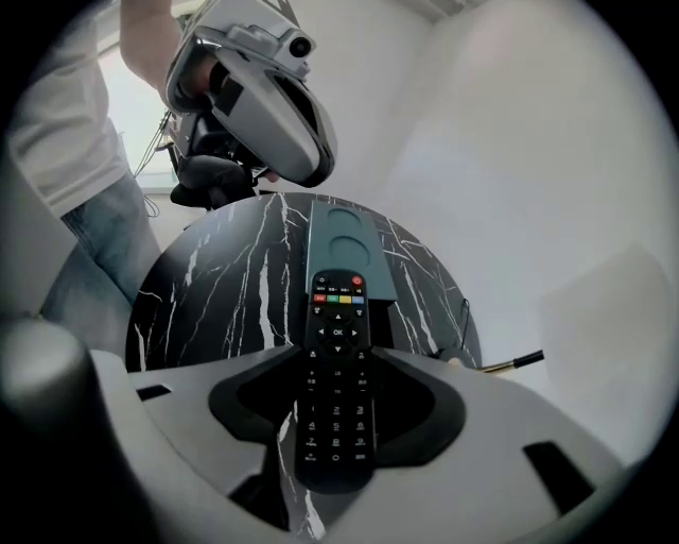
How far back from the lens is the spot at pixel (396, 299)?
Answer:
roughly 25.2 cm
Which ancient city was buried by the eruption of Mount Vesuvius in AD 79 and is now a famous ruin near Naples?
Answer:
The city was Pompeii.
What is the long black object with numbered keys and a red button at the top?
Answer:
A remote control
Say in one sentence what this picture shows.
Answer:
A gripper's jaws are around a black remote control above a round, black marble-patterned table with a teal box-like object on it.
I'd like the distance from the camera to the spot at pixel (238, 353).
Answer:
roughly 19.4 cm
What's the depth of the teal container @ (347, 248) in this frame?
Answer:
roughly 28.9 cm
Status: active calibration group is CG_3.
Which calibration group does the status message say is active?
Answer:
The active calibration group is CG_3.
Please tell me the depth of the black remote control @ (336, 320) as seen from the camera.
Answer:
roughly 10.8 cm
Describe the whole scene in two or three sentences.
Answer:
A fisheye view looks past two grey gripper jaws at a black remote control over a round black table with white veins. A teal box-like object with round recesses sits on the table. A person in a white top and blue jeans stands on the left, with a second grey device held above the table and pale walls behind.
